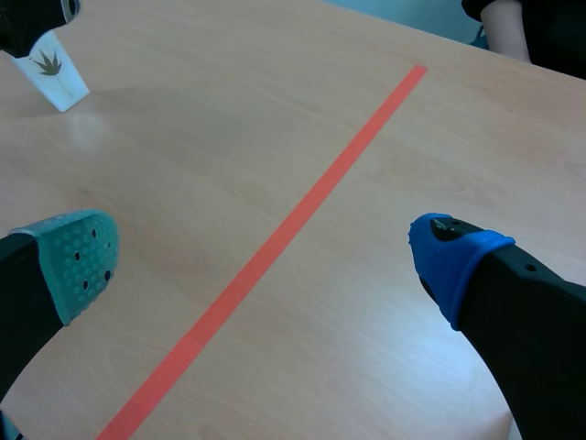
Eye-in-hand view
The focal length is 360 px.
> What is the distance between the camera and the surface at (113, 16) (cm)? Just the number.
61.0
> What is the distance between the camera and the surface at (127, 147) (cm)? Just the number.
43.4
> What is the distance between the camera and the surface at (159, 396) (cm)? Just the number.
28.0
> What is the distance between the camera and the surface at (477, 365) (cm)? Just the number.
29.5
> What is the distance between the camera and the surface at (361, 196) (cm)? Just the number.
39.0
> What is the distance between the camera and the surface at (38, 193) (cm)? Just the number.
39.5
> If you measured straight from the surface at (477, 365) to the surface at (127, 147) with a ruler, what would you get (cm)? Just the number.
43.7
